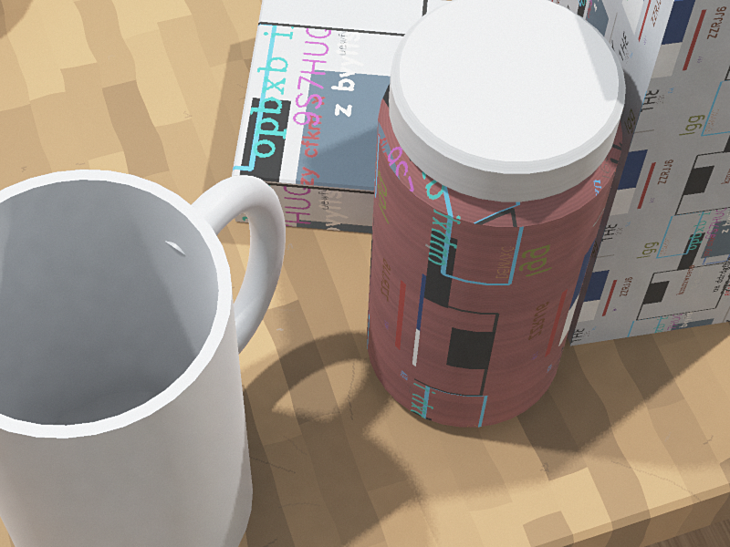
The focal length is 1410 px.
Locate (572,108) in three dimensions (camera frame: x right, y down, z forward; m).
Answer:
(0.049, -0.039, 0.330)

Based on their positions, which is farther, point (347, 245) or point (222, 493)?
point (347, 245)

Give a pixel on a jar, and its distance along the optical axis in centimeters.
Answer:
[487, 203], 33.5 centimeters

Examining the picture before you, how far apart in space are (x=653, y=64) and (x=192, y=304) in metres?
0.133

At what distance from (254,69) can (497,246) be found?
16.0cm

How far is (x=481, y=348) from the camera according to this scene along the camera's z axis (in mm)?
385

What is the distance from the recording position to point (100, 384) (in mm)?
424

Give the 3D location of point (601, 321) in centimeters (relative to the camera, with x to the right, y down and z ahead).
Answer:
(7.3, 1.5, 43.8)

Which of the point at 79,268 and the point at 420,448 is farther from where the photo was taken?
the point at 420,448

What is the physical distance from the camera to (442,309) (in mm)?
373

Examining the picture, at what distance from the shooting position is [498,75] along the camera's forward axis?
335 mm

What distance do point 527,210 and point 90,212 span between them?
108mm

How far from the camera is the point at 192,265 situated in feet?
1.160

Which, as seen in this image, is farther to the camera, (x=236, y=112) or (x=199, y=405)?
(x=236, y=112)

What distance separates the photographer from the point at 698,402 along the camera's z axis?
1.442ft

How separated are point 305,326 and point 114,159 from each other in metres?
0.093

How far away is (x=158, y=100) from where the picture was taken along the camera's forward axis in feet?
1.635

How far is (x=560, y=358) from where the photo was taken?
0.447m
